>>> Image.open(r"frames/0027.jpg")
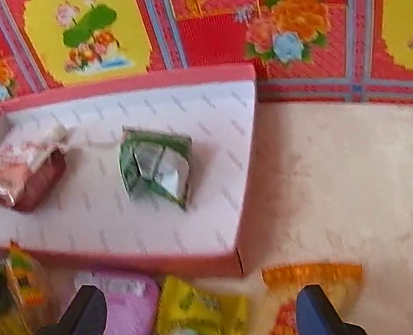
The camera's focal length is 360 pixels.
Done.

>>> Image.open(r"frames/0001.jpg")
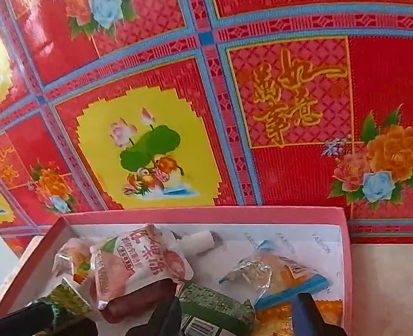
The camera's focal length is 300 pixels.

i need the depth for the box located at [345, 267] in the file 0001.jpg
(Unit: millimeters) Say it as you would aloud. one hundred forty-nine millimetres
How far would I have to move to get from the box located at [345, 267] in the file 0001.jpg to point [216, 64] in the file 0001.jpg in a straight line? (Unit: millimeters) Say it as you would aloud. one hundred thirty-eight millimetres
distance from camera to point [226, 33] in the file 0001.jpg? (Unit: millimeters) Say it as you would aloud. one hundred forty-nine millimetres
